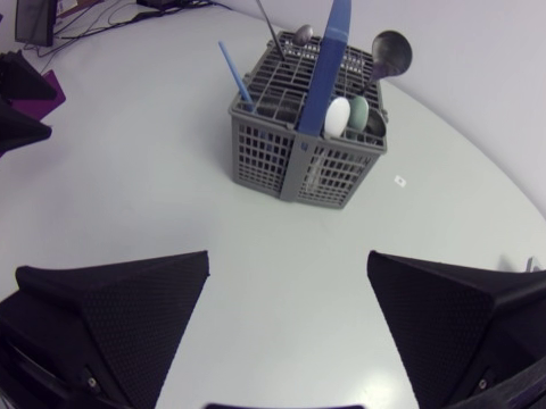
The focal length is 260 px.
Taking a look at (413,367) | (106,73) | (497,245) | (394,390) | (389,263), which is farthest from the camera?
(106,73)

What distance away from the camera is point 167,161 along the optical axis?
0.345 meters

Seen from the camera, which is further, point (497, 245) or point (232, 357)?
point (497, 245)

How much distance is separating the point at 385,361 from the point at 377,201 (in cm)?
22.4

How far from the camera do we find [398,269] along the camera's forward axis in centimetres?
7.8

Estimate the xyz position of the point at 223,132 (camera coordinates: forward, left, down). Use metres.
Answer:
(0.384, 0.077, -0.111)

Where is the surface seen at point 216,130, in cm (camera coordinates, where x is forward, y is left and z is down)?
(38.4, 8.9, -11.5)

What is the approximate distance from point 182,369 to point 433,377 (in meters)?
0.262

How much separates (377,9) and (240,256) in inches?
23.32

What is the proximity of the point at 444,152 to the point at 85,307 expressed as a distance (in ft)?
1.855

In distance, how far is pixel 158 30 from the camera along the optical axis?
53.6cm

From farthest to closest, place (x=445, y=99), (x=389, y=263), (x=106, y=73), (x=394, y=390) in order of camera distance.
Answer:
(x=445, y=99) > (x=106, y=73) > (x=394, y=390) > (x=389, y=263)

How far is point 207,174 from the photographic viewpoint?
34.5 cm

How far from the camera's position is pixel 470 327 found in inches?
1.61

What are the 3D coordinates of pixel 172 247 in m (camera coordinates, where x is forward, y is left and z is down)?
(0.291, 0.121, 0.052)

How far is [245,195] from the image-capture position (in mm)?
335

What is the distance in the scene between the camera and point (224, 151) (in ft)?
1.202

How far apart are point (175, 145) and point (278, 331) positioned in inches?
11.32

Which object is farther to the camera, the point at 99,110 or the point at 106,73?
the point at 106,73

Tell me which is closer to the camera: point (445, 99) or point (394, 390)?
point (394, 390)

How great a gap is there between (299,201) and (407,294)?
26.9 centimetres

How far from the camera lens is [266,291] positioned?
280 millimetres

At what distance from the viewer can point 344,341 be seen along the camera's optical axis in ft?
0.849
